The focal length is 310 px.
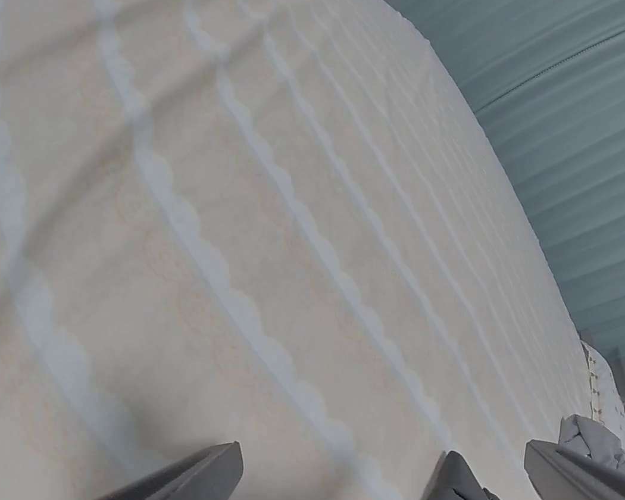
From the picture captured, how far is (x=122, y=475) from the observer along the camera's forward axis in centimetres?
8.8

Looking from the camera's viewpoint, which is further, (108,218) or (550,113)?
(550,113)

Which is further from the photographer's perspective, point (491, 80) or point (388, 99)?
point (491, 80)

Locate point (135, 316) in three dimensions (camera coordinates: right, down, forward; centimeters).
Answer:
(-7.4, 2.5, 12.1)

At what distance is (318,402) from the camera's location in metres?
0.15

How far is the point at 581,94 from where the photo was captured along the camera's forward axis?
3.300 ft

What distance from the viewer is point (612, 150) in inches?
38.61

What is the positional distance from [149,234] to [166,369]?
61mm

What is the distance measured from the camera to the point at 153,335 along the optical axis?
0.12 m

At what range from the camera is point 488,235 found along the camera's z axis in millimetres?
494

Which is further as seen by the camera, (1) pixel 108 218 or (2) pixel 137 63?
(2) pixel 137 63

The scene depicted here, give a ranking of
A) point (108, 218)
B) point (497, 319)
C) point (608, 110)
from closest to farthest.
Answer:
point (108, 218), point (497, 319), point (608, 110)

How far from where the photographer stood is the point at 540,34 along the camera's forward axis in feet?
3.41

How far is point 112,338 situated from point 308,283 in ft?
0.36

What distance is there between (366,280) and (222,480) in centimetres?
16.6

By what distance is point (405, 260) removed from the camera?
0.878 ft

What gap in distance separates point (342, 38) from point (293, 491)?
1.659 feet

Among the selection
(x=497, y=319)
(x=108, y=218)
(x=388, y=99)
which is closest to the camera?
(x=108, y=218)

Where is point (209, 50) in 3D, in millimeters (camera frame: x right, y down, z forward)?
(-81, -147, 214)

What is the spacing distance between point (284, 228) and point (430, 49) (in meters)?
1.23

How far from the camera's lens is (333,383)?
0.17 m

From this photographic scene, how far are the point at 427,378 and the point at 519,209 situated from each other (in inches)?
39.45

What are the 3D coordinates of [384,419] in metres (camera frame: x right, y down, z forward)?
(0.043, 0.107, 0.174)
